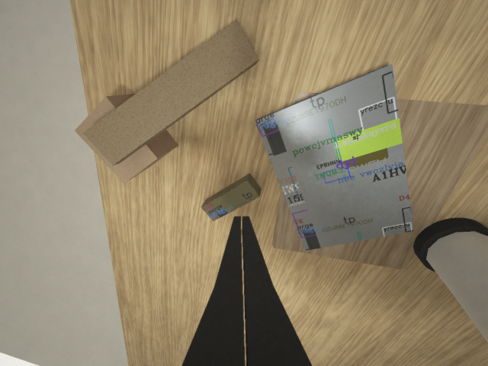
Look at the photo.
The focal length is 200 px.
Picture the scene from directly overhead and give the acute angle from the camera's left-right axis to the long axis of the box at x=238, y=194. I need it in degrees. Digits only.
36
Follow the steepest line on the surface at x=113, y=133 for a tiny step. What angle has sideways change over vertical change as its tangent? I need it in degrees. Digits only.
69
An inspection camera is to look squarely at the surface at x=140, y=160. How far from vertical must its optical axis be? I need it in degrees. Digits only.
0
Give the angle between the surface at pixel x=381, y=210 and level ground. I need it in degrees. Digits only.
0
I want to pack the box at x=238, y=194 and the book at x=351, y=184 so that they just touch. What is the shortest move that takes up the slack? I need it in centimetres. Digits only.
3.0
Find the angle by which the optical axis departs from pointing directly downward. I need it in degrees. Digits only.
28
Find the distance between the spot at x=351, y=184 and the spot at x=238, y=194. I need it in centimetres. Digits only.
15.5
